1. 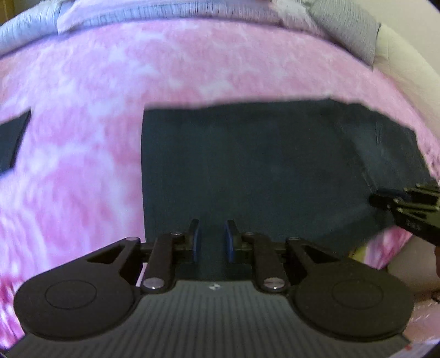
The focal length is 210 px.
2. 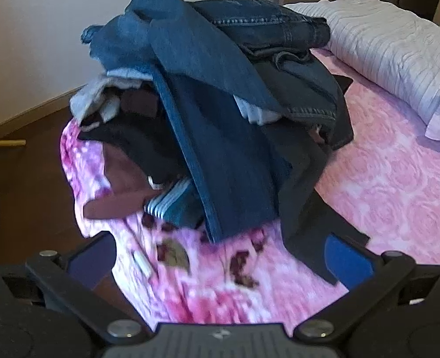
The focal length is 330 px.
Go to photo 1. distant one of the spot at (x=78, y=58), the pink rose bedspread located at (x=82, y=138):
the spot at (x=78, y=58)
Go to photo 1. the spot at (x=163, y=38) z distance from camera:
40.5 centimetres
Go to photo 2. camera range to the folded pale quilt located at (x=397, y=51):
82.1 centimetres
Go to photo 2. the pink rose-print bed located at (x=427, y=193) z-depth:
67.8 centimetres
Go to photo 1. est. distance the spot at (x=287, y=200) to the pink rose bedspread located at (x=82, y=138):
25.6 centimetres
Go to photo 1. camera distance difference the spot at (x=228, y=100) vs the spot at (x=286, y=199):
10.7 centimetres
